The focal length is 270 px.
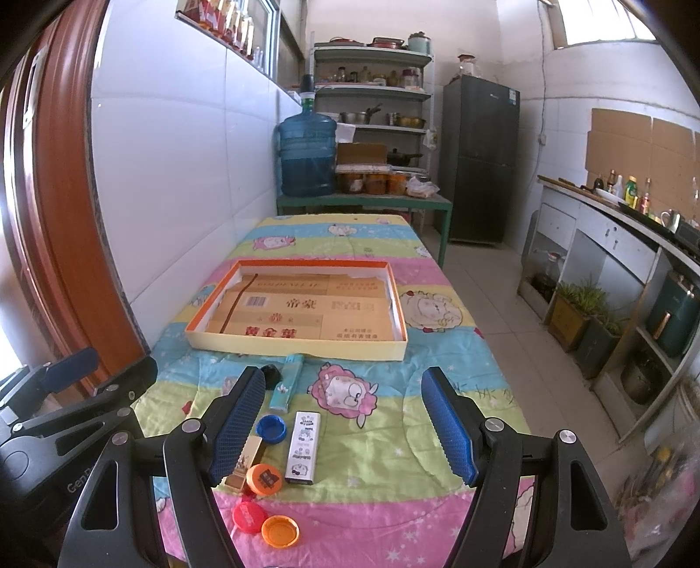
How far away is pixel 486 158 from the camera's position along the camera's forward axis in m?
1.736

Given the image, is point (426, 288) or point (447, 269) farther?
point (447, 269)

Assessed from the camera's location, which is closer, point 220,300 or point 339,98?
point 220,300

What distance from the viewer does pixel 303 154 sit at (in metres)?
1.075

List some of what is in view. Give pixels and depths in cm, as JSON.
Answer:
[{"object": "worktop", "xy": [397, 444], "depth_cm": 23.6}, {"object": "tray", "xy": [298, 345], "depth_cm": 32.3}]

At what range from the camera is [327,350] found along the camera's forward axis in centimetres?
32.7

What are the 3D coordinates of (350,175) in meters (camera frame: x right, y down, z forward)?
(0.023, -0.570, 1.154)

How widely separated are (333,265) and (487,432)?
46.2 centimetres

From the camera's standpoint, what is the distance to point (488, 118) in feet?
5.038

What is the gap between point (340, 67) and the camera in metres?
1.736

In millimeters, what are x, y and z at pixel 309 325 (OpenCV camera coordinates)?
(-51, 39, 389)

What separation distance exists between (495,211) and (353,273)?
6.818ft

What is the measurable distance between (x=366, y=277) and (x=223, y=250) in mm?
371

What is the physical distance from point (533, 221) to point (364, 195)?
46.52 inches

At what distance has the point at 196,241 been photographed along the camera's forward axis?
0.488 meters

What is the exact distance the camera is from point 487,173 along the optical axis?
1.804 m

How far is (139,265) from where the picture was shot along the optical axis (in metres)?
0.316

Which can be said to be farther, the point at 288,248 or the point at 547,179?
the point at 547,179
